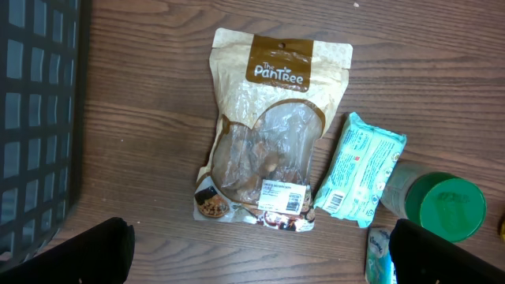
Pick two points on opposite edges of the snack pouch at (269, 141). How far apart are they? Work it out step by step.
Physical size ≈ 21.4 cm
Edge pixels: (259, 223), (282, 39)
Size in pixels = √((282 − 259)² + (223 − 39)²) = 185 px
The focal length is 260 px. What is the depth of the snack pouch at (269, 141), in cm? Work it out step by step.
Distance from the camera = focal length × physical size / size in pixels = 260 × 21.4 / 185 = 30.1 cm
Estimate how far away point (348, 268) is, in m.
0.340
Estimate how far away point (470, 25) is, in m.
0.308
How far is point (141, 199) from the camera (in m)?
0.318
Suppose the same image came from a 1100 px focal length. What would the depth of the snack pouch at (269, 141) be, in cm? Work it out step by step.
Distance from the camera = focal length × physical size / size in pixels = 1100 × 21.4 / 185 = 127.2 cm
